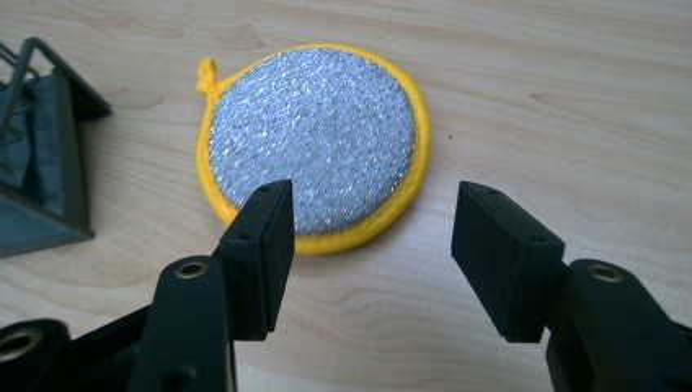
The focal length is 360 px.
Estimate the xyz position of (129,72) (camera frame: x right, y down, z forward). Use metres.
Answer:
(-0.153, -0.087, 0.251)

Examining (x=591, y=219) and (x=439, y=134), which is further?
(x=439, y=134)

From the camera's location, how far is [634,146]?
17.5 centimetres

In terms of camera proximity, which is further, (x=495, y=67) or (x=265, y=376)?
(x=495, y=67)

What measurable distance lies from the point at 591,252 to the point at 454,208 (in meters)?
0.061

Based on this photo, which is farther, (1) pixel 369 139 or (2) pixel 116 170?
(2) pixel 116 170

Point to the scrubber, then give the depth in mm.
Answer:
(315, 142), 165 mm

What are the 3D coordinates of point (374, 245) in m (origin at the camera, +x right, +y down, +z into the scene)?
(0.014, 0.024, 0.171)

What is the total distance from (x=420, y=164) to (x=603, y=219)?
0.087 m

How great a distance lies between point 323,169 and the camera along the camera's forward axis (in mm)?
160

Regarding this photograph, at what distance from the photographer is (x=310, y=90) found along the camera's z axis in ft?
0.583

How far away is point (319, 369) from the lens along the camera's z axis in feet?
0.497

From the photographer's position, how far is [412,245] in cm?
16.9

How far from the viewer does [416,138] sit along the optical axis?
6.56 inches

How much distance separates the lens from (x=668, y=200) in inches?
6.35

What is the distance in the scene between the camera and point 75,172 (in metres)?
0.197

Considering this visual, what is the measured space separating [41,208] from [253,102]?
4.57 inches

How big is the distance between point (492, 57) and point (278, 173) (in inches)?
5.81
